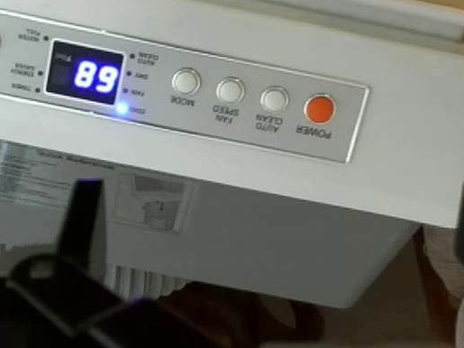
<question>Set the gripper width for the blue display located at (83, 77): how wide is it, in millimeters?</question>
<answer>39 mm</answer>
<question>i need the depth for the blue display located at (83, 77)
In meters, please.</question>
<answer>0.372 m</answer>
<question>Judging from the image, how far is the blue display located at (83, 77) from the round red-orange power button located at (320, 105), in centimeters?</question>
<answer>13.5 cm</answer>
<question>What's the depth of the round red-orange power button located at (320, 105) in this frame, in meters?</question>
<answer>0.373 m</answer>
